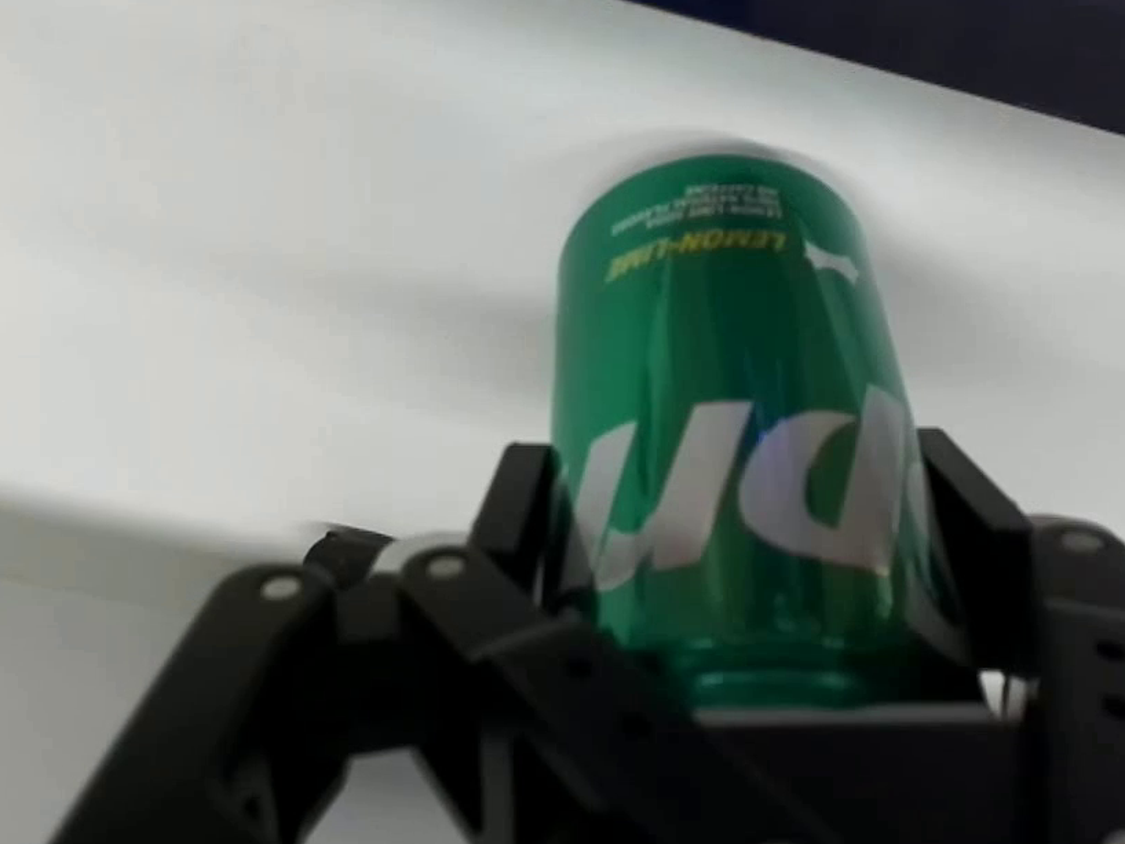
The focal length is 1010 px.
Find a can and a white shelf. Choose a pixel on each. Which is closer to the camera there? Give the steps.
Can: pixel (719, 324), depth ≈ 14.6 cm
White shelf: pixel (263, 269), depth ≈ 22.8 cm
Comparison: 14.6 < 22.8
Closer to the camera: can
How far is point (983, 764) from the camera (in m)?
0.09
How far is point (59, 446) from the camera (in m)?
0.31
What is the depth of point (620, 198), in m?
0.18
